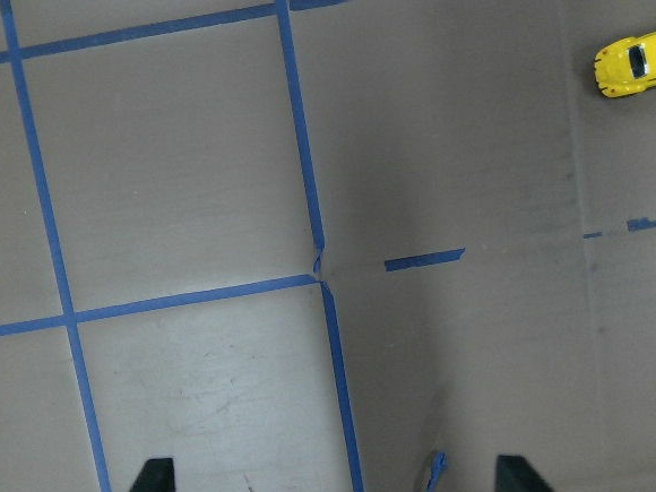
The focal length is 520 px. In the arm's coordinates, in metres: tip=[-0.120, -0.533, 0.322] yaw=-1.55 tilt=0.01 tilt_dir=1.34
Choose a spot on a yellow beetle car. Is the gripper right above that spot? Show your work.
Yellow beetle car: pixel (622, 65)
Going straight down, the gripper lands at: (315, 299)
Offset right in the image ≈ 0.255 m
Offset up in the image ≈ 0.198 m
Image right, in the arm's axes = (cos(yaw), sin(yaw)) = (cos(-1.55), sin(-1.55)) = (0.021, -1.000)
Image up, in the arm's axes = (-sin(yaw), cos(yaw)) = (1.000, 0.021)
Move = offset right · image right + offset up · image up = 0.255 · (0.021, -1.000) + 0.198 · (1.000, 0.021) = (0.203, -0.251) m
New position = tip + move = (-0.120, -0.533) + (0.203, -0.251) = (0.083, -0.784) m
Distance to move = √(0.203² + (-0.251)²) = 0.323 m
Lined up (within 0.02 m)? 0.323 ≥ 0.02, so no
